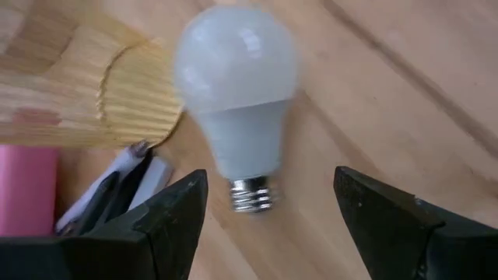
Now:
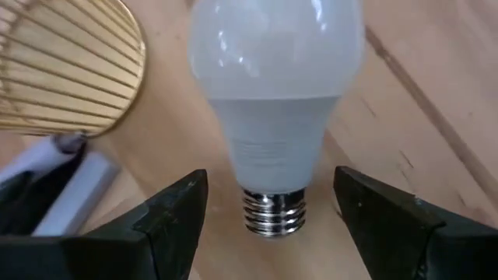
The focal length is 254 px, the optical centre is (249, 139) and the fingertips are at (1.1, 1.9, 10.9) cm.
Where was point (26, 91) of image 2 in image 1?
[115, 117]
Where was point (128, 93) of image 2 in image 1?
[176, 111]
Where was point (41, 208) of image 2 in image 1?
[128, 199]
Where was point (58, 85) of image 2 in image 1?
[133, 111]
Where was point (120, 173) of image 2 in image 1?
[174, 172]
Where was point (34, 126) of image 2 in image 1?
[121, 142]
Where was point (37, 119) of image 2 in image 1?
[121, 136]
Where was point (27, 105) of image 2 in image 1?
[115, 127]
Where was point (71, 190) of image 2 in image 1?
[144, 185]
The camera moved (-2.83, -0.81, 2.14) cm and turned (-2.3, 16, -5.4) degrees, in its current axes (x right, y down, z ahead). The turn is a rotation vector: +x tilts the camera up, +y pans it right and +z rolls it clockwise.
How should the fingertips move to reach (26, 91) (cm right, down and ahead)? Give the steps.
In image 1: (115, 117)
Lens distortion: small
Without the rotation = (115, 117) rotated by (2.3, -16, 5.4) degrees = (8, 81)
Parallax in x = 8 - 26 = -18 px
Pixels from centre = 8 - 249 = -241 px
Depth = (focal length * move right - pixels from centre * move ahead) / parallax = (254 * (-2.83) - (-241) * 2.14) / (-18) = (-718.82 - (-515.74)) / (-18) = -203.08 / (-18) = 11.3 cm
Right of the camera = (x - centre x) * depth / focal length = (26 - 249) * 11.3 / 254 = -9.9 cm
Down from the camera = (y - centre y) * depth / focal length = (91 - 139) * 11.3 / 254 = -2.1 cm
From the fingertips = (right, down, depth) - fingertips = (-9.9, -2.1, 11.3) - (1.1, 1.9, 10.9) = (-11.0, -4.0, 0.4) cm
Between the fingers? no
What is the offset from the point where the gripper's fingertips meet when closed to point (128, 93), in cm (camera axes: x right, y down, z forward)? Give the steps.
In image 1: (176, 111)
Lens distortion: small
Without the rotation = (176, 111) rotated by (2.3, -16, 5.4) degrees = (94, 85)
Parallax in x = 94 - 128 = -34 px
Pixels from centre = 94 - 249 = -155 px
Depth = (focal length * move right - pixels from centre * move ahead) / parallax = (254 * (-2.83) - (-155) * 2.14) / (-34) = (-718.82 - (-331.7)) / (-34) = -387.12 / (-34) = 11.4 cm
Right of the camera = (x - centre x) * depth / focal length = (128 - 249) * 11.4 / 254 = -5.4 cm
Down from the camera = (y - centre y) * depth / focal length = (93 - 139) * 11.4 / 254 = -2.1 cm
From the fingertips = (right, down, depth) - fingertips = (-5.4, -2.1, 11.4) - (1.1, 1.9, 10.9) = (-6.5, -4.0, 0.5) cm
Between the fingers? no
